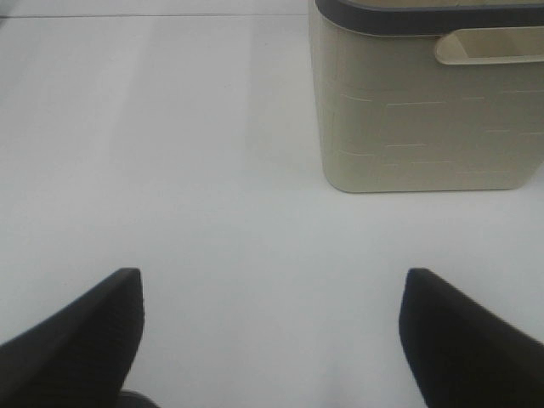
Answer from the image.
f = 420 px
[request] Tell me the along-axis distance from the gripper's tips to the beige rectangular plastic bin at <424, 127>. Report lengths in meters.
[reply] 0.222 m
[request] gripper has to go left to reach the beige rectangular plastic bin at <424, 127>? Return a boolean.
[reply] False
